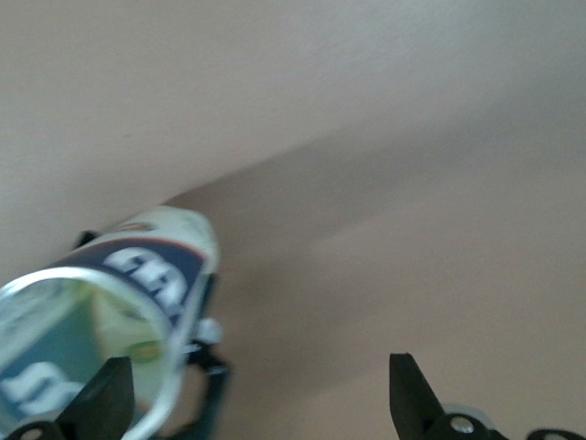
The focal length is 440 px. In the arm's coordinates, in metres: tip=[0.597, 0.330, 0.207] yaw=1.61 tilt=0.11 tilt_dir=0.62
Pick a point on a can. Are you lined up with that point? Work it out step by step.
Can: at (124, 295)
Where the gripper would land: (260, 224)
Error right in the image ≈ -0.053 m
Error up in the image ≈ 0.024 m (as if seen from straight overhead; perspective puts the point's pixel below the landing spot)
Image right, in the arm's axes = (cos(yaw), sin(yaw)) = (cos(1.61), sin(1.61)) = (-0.039, 0.999)
Image up, in the arm's axes = (-sin(yaw), cos(yaw)) = (-0.999, -0.039)
Move = error right × image right + error up × image up = -0.053 × (-0.039, 0.999) + 0.024 × (-0.999, -0.039) = (-0.022, -0.054) m
Target = tip + move = (0.597, 0.330) + (-0.022, -0.054) = (0.575, 0.276) m
Length of the move = √((-0.022)² + (-0.054)²) = 0.058 m
Lined up (within 0.02 m)? 0.058 ≥ 0.02, so no
